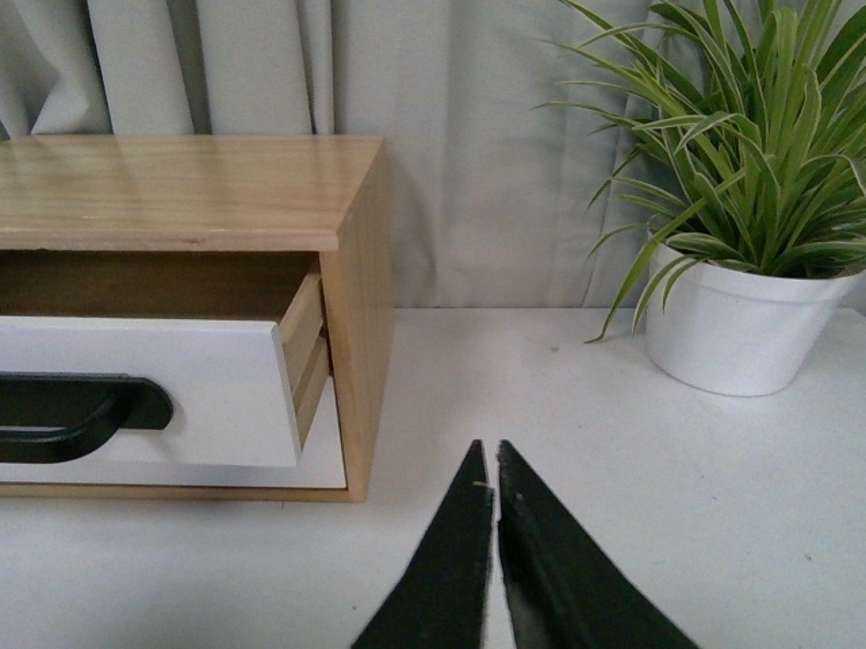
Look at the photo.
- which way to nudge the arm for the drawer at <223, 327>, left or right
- Left
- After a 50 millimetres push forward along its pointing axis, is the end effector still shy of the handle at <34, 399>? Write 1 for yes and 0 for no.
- 1
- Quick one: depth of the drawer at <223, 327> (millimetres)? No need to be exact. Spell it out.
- Two hundred twenty-one millimetres
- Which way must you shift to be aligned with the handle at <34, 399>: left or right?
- Left
